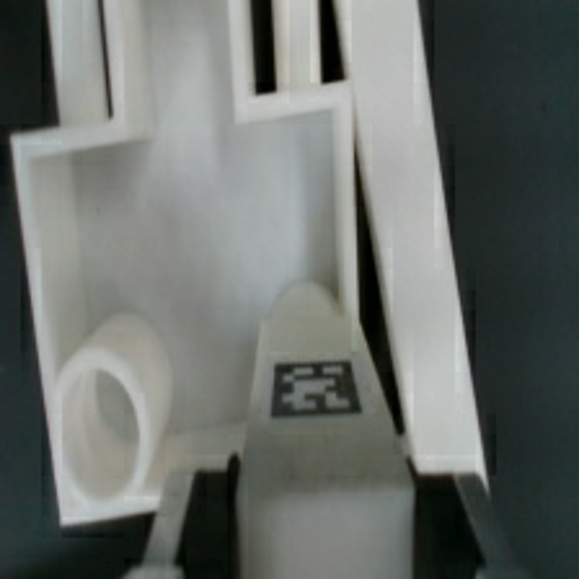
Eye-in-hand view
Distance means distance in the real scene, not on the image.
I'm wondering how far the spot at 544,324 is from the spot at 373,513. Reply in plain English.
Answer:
Best guess: 125 millimetres.
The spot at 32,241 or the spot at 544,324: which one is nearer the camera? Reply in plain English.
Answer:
The nearer one is the spot at 32,241.
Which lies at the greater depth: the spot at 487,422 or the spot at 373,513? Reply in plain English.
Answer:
The spot at 487,422 is farther.
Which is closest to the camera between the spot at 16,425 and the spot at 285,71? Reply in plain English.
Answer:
The spot at 285,71 sits closer.
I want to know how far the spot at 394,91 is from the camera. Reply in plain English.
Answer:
122 millimetres.
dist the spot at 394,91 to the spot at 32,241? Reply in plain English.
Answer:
Just about 116 millimetres.
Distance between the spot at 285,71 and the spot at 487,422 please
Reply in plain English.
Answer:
approx 111 millimetres
